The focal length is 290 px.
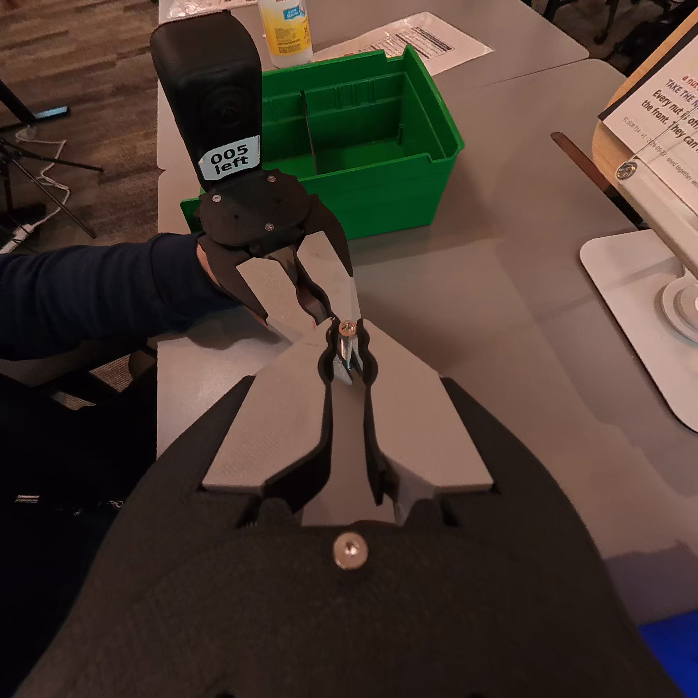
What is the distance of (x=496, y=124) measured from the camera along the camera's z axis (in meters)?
0.45

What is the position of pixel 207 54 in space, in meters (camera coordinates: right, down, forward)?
(-0.060, -0.126, 0.125)

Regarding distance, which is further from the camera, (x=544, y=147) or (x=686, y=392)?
(x=544, y=147)

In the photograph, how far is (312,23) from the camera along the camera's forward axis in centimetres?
64.0

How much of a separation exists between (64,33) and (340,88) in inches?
168.61

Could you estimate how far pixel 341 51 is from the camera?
578mm

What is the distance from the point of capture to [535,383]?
11.17 inches

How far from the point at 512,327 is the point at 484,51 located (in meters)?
0.57

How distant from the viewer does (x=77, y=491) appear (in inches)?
12.11

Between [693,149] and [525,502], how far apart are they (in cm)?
29.7

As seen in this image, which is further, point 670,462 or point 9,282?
point 9,282

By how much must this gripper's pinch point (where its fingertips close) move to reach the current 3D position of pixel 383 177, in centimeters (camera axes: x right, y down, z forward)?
(3.5, -15.7, 14.0)

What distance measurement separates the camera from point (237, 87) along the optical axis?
13.8cm

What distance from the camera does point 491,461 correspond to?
0.228 ft

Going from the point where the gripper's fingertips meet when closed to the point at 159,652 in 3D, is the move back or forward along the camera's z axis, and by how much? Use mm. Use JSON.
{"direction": "back", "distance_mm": 114}

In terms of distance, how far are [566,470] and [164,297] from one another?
0.40 metres

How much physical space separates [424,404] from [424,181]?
0.981ft

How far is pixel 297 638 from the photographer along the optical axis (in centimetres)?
4.1

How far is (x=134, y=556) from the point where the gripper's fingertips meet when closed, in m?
0.12

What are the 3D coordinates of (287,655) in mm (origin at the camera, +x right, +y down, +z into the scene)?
(-8, 41, 39)

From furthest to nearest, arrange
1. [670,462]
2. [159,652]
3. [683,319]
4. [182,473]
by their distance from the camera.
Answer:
[683,319] > [670,462] > [182,473] > [159,652]

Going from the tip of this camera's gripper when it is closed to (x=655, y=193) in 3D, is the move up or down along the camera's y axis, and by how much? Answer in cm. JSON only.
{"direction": "up", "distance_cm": 9.7}

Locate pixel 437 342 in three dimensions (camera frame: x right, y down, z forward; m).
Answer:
(0.093, -0.007, 0.310)

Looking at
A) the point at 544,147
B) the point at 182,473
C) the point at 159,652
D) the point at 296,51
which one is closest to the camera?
the point at 159,652

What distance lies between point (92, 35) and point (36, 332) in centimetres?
407.7

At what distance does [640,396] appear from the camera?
0.27 meters

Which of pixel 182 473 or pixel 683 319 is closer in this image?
pixel 182 473
